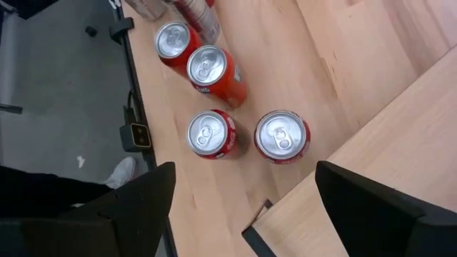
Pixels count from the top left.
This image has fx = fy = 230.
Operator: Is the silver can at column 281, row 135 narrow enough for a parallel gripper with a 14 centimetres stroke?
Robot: Yes.
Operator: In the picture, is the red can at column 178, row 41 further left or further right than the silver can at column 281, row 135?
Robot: left
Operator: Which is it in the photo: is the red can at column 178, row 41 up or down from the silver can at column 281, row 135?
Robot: up
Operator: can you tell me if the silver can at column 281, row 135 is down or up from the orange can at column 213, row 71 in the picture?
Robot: down
